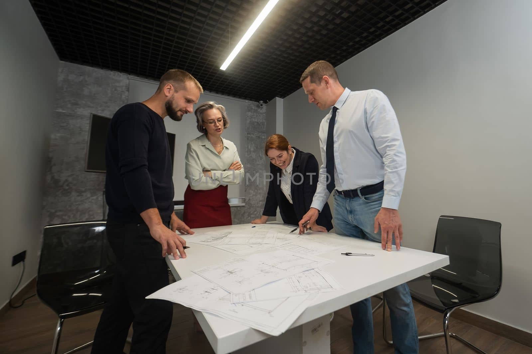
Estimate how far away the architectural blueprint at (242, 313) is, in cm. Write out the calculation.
Endpoints: (155, 292), (298, 317)
Real size ≈ 33.1 cm
Apparent size = sqrt((298 - 155)^2 + (317 - 292)^2) = 145 px
Focal length ≈ 240 px
Depth = focal length * real size / apparent size = 240 * 33.1 / 145 = 54.8 cm
